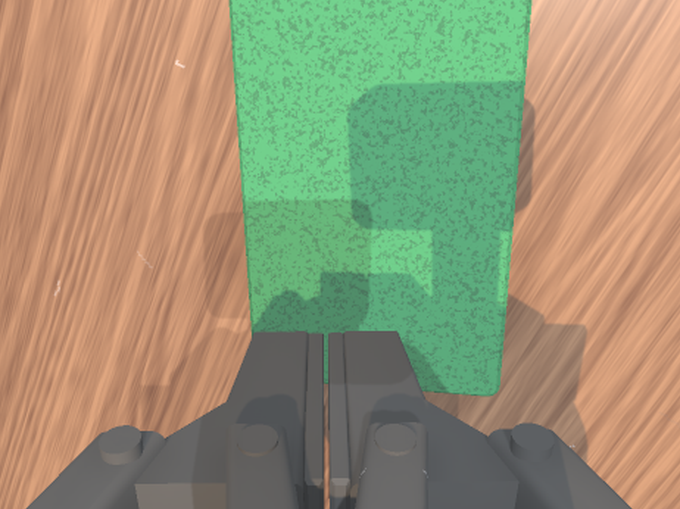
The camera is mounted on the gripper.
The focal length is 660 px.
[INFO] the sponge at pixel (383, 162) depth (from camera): 14.6 cm
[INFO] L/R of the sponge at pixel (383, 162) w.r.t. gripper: Right
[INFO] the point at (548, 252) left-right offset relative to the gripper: 6.1 cm right
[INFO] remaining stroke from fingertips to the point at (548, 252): 7.9 cm
